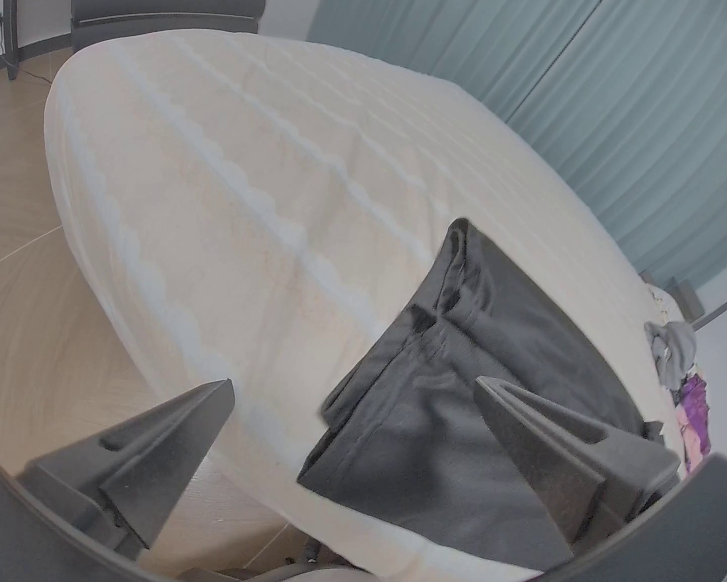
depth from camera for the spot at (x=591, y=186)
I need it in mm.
1142

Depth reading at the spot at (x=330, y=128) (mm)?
226

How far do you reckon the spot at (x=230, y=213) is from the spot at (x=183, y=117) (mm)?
106

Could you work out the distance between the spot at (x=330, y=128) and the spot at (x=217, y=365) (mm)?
229

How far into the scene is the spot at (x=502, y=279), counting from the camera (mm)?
213

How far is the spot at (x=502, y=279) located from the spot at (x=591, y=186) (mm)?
1610

